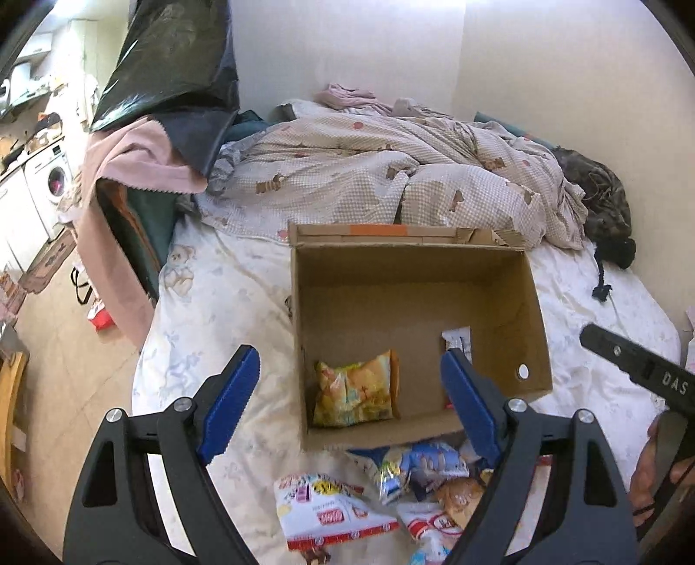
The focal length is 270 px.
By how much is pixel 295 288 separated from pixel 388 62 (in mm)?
1667

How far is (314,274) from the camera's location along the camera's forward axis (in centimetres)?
29.9

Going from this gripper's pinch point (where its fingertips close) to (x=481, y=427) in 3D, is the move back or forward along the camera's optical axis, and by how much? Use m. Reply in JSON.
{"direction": "back", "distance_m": 0.062}

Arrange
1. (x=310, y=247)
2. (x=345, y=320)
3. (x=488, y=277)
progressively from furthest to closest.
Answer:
1. (x=488, y=277)
2. (x=345, y=320)
3. (x=310, y=247)

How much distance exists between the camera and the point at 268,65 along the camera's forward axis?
1.094 meters

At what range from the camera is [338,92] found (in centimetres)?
119.4

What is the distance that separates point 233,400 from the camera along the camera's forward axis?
81mm

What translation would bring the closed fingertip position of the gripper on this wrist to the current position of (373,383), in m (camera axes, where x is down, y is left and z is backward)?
(0.070, -0.025, -0.122)

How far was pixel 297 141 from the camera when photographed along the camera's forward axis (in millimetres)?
606

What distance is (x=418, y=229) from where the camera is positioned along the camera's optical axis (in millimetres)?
445

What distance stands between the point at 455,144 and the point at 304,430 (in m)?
0.725

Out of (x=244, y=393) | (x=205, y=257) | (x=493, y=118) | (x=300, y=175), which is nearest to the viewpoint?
(x=244, y=393)

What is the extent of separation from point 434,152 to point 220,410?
67.2cm

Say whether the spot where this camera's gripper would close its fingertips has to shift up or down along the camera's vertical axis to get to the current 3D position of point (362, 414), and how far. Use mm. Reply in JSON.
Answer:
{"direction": "down", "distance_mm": 109}

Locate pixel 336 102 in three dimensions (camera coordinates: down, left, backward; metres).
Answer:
(-0.932, 0.068, -1.199)

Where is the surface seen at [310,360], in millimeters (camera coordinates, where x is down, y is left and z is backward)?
(95, 45, -300)

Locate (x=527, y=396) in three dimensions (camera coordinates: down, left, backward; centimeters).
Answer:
(13.7, -20.8, -23.9)

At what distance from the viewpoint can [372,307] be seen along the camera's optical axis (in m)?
0.336

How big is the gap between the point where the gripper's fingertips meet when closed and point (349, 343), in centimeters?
18.8

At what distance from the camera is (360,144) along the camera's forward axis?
1.937ft

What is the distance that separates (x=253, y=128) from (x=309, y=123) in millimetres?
733

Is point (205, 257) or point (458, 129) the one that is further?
point (458, 129)

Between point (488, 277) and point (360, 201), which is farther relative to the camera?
point (360, 201)

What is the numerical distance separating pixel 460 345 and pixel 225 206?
0.568m

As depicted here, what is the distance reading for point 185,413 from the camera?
6.3 cm

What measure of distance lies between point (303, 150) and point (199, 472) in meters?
0.676

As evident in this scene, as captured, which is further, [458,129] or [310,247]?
[458,129]
